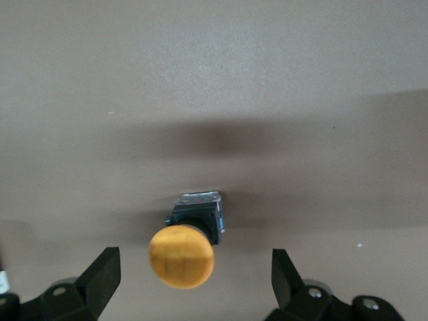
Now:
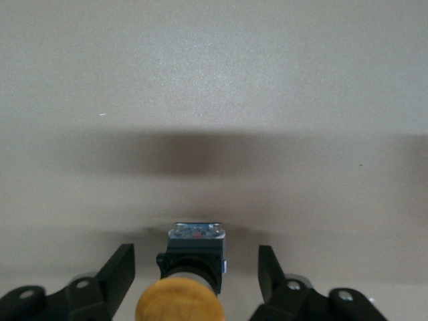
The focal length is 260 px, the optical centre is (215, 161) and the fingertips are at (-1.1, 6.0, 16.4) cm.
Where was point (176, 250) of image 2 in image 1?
[180, 212]
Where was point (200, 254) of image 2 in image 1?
[198, 213]
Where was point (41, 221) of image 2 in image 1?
[76, 203]
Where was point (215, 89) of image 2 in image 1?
[198, 79]
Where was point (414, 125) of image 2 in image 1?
[379, 85]
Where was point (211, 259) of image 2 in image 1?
[207, 217]
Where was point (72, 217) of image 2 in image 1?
[100, 198]
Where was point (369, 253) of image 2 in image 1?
[353, 204]
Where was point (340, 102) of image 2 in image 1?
[307, 74]
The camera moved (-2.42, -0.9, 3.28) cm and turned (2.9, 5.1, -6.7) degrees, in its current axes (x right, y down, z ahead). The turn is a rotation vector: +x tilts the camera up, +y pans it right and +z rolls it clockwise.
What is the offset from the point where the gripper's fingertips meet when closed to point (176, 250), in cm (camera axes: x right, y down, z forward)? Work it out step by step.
Same point in image 1: (180, 212)
Lens distortion: small
With the camera's turn undone = (180, 212) rotated by (-2.9, -5.1, 6.7) degrees = (149, 221)
Disparity in y = 221 - 250 = -29 px
Pixels from centre = 221 - 161 = 60 px
Depth = (focal length * move down - pixels from centre * move ahead) / disparity = (260 * (-0.9) - 60 * 3.28) / (-29) = (-234 - 196.8) / (-29) = -430.8 / (-29) = 14.9 cm
Right of the camera = (x - centre x) * depth / focal length = (176 - 215) * 14.9 / 260 = -2.2 cm
Down from the camera = (y - centre y) * depth / focal length = (250 - 161) * 14.9 / 260 = 5.1 cm
From the fingertips = (right, down, depth) - fingertips = (-2.2, 5.1, 14.9) - (-1.1, 6.0, 16.4) = (-1.1, -0.9, -1.5) cm
Between the fingers? maybe
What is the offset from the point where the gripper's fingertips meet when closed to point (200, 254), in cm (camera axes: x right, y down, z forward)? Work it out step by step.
Same point in image 1: (198, 213)
Lens distortion: small
With the camera's turn undone = (198, 213) rotated by (-2.9, -5.1, 6.7) degrees = (167, 224)
Disparity in x = 167 - 200 = -33 px
Pixels from centre = 167 - 215 = -48 px
Depth = (focal length * move right - pixels from centre * move ahead) / disparity = (260 * (-2.42) - (-48) * 3.28) / (-33) = (-629.2 - (-157.44)) / (-33) = -471.76 / (-33) = 14.3 cm
Right of the camera = (x - centre x) * depth / focal length = (200 - 215) * 14.3 / 260 = -0.8 cm
Down from the camera = (y - centre y) * depth / focal length = (254 - 161) * 14.3 / 260 = 5.1 cm
From the fingertips = (right, down, depth) - fingertips = (-0.8, 5.1, 14.3) - (-1.1, 6.0, 16.4) = (0.3, -0.9, -2.1) cm
Between the fingers? maybe
